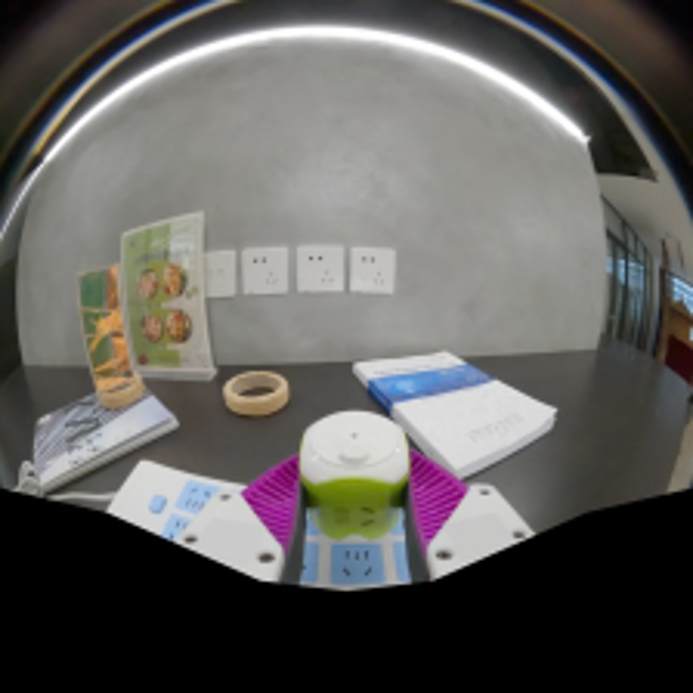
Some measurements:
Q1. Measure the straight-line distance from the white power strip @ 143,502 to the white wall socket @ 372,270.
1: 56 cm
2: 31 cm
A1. 1

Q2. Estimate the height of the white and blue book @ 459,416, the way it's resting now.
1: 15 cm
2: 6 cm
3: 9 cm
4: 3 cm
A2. 4

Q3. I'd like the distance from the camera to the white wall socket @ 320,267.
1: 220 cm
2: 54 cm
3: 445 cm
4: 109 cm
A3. 2

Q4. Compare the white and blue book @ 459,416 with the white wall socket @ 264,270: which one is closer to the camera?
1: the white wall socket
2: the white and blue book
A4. 2

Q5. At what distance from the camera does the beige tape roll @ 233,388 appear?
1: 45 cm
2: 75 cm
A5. 1

